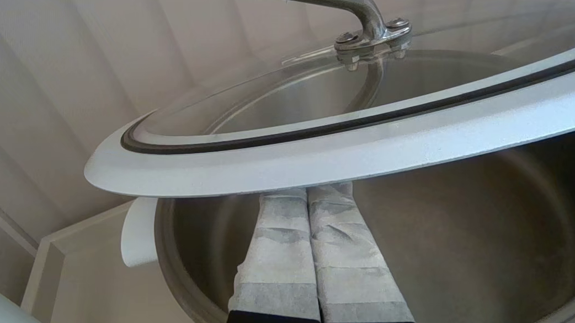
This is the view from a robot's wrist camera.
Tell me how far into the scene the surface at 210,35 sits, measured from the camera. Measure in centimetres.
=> around 39.5 centimetres
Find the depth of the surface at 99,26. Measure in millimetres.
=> around 353 millimetres
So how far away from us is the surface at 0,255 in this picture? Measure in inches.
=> around 16.2 inches
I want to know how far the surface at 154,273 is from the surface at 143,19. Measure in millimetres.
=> around 274 millimetres
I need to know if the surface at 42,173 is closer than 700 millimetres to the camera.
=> yes
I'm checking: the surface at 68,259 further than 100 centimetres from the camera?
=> no
